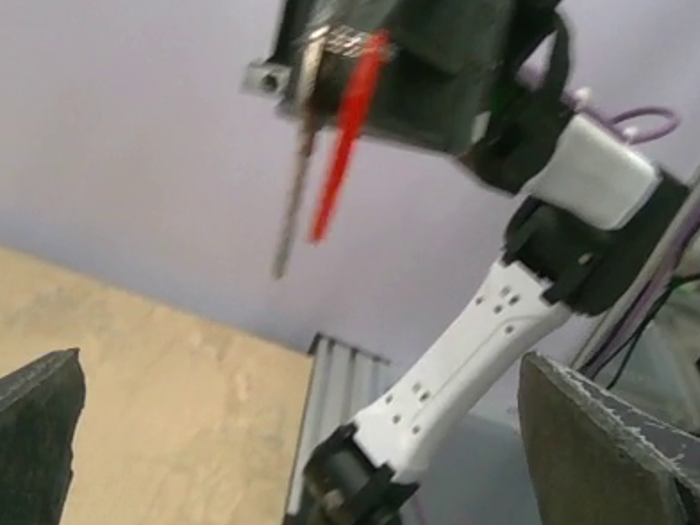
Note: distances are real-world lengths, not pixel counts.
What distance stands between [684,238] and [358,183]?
1.144 ft

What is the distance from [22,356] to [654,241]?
23.96 inches

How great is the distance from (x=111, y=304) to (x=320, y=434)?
0.29 m

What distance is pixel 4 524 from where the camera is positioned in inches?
4.34

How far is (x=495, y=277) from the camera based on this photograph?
60.7cm

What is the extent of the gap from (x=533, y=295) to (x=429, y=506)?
329 millimetres

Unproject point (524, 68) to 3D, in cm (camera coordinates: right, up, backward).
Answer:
(8.2, 9.2, -36.0)

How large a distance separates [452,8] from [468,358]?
0.41 m

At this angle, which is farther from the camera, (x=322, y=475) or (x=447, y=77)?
(x=322, y=475)

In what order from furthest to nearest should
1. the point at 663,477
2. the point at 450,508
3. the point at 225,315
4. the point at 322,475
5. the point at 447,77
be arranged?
the point at 225,315 → the point at 450,508 → the point at 322,475 → the point at 447,77 → the point at 663,477

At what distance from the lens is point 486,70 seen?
0.768 feet

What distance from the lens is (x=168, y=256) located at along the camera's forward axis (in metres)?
0.92

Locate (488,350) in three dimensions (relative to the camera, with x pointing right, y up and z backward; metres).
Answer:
(0.107, -0.068, -0.600)

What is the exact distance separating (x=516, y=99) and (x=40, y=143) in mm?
662

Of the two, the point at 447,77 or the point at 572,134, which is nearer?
the point at 447,77

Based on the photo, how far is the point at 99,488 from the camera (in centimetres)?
69.3

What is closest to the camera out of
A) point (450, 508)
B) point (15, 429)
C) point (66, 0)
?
point (15, 429)

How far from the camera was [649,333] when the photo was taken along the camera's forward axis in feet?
4.22

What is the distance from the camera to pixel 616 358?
902 mm

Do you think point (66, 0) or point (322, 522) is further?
point (66, 0)

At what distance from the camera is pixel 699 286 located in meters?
1.40

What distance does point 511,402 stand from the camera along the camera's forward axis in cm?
97.2

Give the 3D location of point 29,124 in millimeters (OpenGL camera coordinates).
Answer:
(-358, 155, -845)
